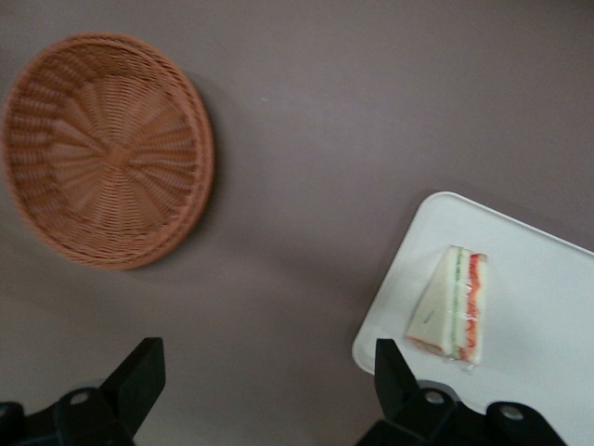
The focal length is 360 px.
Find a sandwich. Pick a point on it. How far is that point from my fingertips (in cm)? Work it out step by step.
Where the fingertips would meet: at (272, 343), depth ≈ 16.3 cm
Sandwich: at (450, 306), depth ≈ 40.5 cm
Ahead = object depth − fingertip depth = 40.5 − 16.3 = 24.2 cm
Right of the fingertips ≈ 18.3 cm
Down from the fingertips ≈ 3.6 cm
Straight-line distance = √(ahead² + right² + down²) = √(24.2² + 18.3² + 3.6²) = 30.6 cm
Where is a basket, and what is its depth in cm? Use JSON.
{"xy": [107, 150], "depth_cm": 49.3}
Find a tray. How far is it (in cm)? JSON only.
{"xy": [548, 371], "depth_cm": 47.2}
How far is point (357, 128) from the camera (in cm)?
46.2
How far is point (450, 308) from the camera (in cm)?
40.4
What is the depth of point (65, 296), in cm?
54.4
